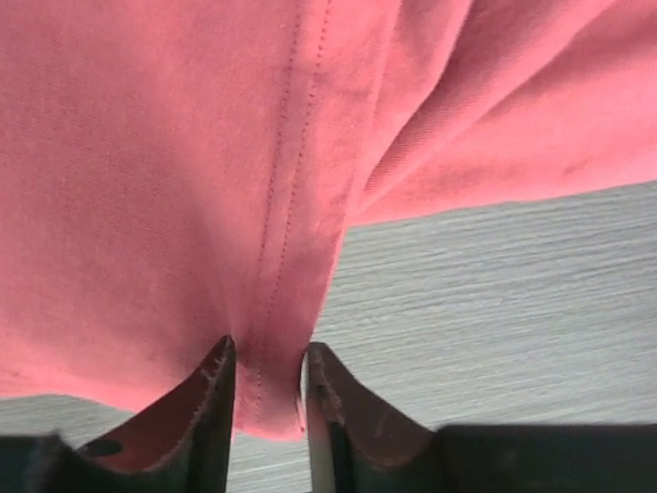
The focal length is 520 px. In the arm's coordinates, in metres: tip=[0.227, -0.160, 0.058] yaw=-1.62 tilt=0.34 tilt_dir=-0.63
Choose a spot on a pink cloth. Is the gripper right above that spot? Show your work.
Pink cloth: pixel (122, 158)
Going straight down, the gripper lands at: (271, 339)
Error right in the picture ≈ -0.034 m
Error up in the picture ≈ 0.049 m
Picture right, in the arm's axes = (cos(yaw), sin(yaw)) = (cos(-1.62), sin(-1.62)) = (-0.049, -0.999)
Picture up, in the arm's axes = (-sin(yaw), cos(yaw)) = (0.999, -0.049)
Move = error right · picture right + error up · picture up = -0.034 · (-0.049, -0.999) + 0.049 · (0.999, -0.049) = (0.051, 0.032) m
Goal = tip + move = (0.227, -0.160) + (0.051, 0.032) = (0.278, -0.128) m
Length of the move = √(0.051² + 0.032²) = 0.060 m
Lined up (within 0.02 m)? 0.060 ≥ 0.02, so no
